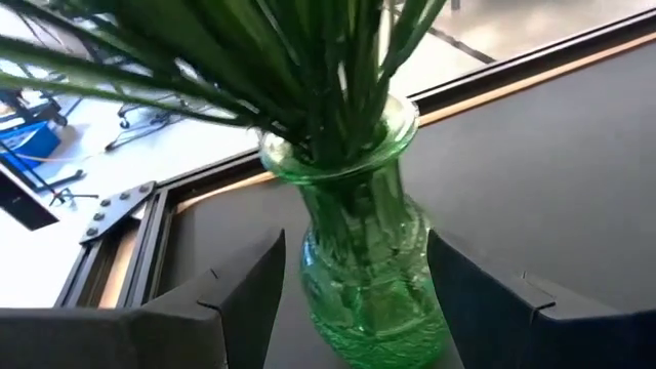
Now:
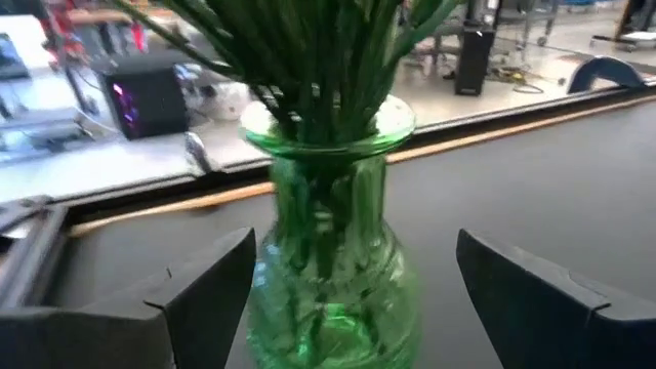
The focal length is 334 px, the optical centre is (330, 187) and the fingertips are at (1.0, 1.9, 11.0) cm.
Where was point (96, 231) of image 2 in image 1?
[193, 208]
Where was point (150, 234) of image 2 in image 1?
[232, 208]
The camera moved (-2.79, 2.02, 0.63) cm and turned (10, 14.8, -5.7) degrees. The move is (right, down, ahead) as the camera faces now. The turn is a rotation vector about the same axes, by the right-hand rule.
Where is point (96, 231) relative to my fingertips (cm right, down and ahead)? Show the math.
Same point in image 1: (193, 208)
Lens distortion: small, but there's too little parallax to triangulate reliably
Depth ≈ 27.0 cm
Right of the camera ≈ -19.1 cm
Down from the camera ≈ 3.6 cm
From the fingertips = (right, down, depth) - fingertips = (-19.1, 3.6, 27.0) - (1.0, 1.9, 11.0) = (-20.1, 1.7, 16.0) cm
Between the fingers? no
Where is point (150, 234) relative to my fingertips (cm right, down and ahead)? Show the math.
Same point in image 1: (232, 208)
Lens distortion: small
Without the rotation = (232, 208) rotated by (-10, -14.8, 5.7) degrees = (119, 258)
Disparity in x = 119 - 150 = -31 px
Pixels from centre = 119 - 330 = -211 px
Depth = (focal length · move right - pixels from centre · move ahead) / disparity = (334 · (-2.79) - (-211) · 0.63) / (-31) = (-931.86 - (-132.93)) / (-31) = -798.93 / (-31) = 25.8 cm
Right of the camera ≈ -14.1 cm
Down from the camera ≈ 3.6 cm
From the fingertips = (right, down, depth) - fingertips = (-14.1, 3.6, 25.8) - (1.0, 1.9, 11.0) = (-15.1, 1.7, 14.8) cm
Between the fingers? no
